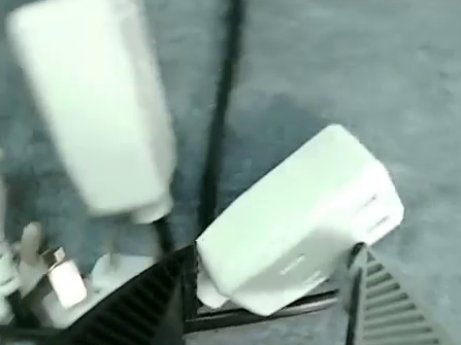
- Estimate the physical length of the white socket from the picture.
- 5.6 centimeters
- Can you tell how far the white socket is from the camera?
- 10.3 centimeters
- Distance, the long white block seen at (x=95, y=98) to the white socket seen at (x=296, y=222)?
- 5.1 centimeters
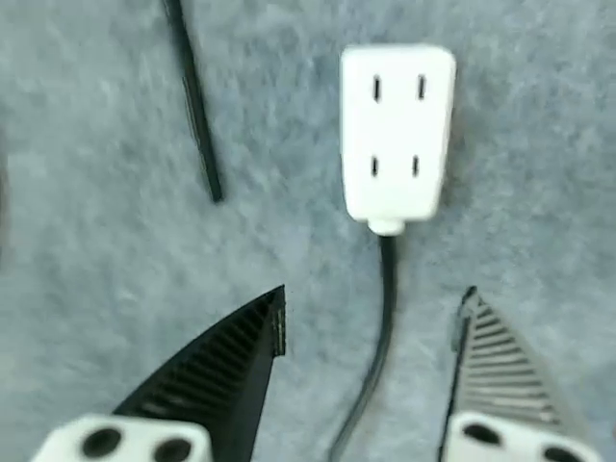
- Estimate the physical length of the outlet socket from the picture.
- 5.7 centimeters
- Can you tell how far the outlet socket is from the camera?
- 12.2 centimeters
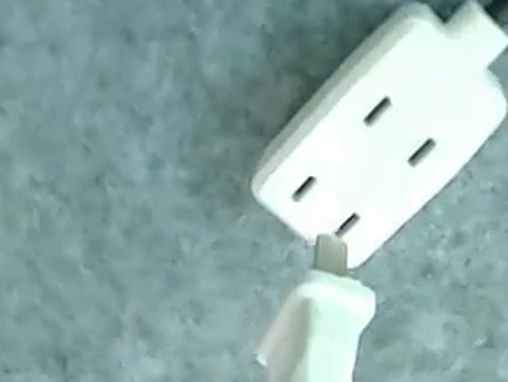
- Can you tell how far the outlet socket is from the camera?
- 15.3 centimeters
